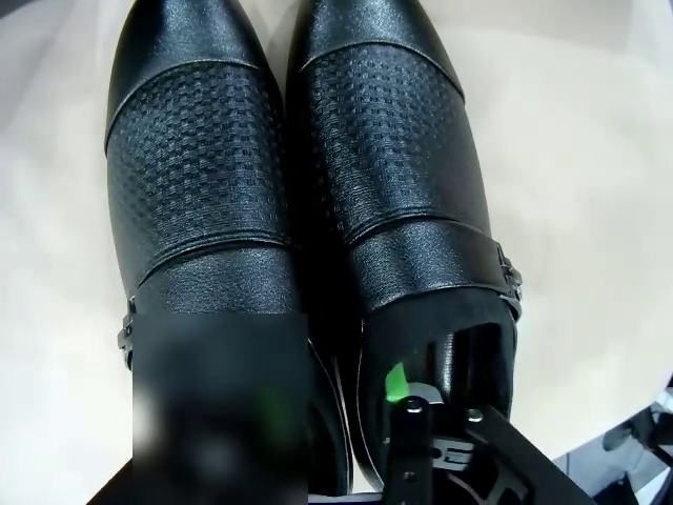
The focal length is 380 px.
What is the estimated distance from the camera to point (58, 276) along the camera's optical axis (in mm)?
173

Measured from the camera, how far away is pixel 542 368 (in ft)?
0.793

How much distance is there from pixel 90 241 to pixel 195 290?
113mm

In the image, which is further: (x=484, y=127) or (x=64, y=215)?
(x=484, y=127)

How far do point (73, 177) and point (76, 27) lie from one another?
0.282 feet

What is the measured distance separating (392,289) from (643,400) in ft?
1.252

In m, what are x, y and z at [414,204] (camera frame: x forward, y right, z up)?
(0.118, 0.025, 0.017)

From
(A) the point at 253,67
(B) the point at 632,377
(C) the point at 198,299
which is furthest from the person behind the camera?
(B) the point at 632,377

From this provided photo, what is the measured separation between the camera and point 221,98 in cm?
12.6

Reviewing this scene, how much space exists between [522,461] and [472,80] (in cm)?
19.0

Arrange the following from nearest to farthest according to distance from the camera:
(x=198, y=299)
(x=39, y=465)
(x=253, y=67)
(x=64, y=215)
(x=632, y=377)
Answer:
(x=198, y=299) → (x=253, y=67) → (x=64, y=215) → (x=39, y=465) → (x=632, y=377)

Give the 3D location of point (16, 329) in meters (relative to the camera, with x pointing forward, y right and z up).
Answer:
(0.173, -0.197, -0.044)

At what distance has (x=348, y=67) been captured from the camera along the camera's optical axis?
0.132m

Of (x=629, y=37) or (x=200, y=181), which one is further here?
(x=629, y=37)

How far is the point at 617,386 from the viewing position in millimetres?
269

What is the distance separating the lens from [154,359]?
90 millimetres

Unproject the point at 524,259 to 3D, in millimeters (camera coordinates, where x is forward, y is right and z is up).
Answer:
(219, 118, -1)

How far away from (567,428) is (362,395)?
268mm

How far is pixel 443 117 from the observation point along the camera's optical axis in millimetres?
137

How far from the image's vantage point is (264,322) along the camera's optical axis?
3.78 inches

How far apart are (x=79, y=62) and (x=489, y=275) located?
0.219 meters

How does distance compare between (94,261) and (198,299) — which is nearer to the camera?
(198,299)

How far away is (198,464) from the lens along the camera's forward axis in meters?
0.075
